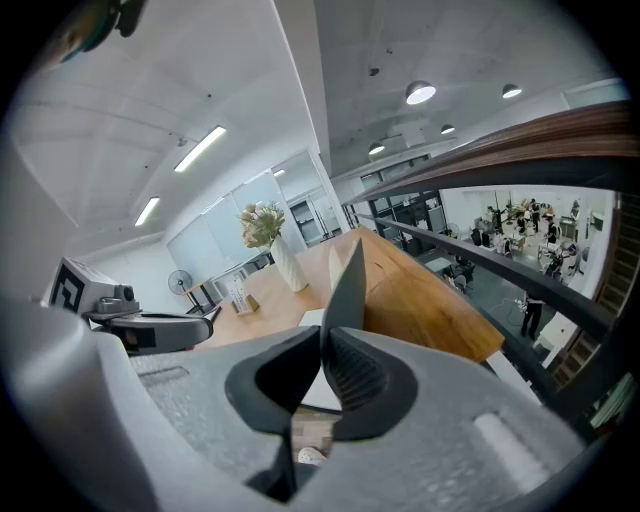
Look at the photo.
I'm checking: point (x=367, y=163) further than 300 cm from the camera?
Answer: Yes.
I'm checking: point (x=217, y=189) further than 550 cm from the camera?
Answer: No.
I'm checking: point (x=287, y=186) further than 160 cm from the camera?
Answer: Yes.
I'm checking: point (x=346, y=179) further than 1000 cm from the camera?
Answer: No.
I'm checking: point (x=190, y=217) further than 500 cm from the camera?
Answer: No.
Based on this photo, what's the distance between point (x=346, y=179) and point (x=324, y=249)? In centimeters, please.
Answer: 549.8
